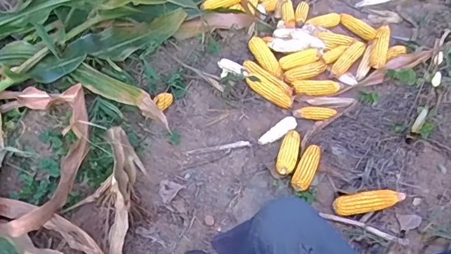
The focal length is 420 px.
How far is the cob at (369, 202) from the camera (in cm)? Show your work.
Endpoints: (333, 208), (405, 194)
Actual size ≈ 19.8 cm
Size in the image = √((405 − 333)² + (208 − 194)²) = 73 px
Distance = focal length × actual size / size in the image = 420 × 19.8 / 73 = 113.9 cm
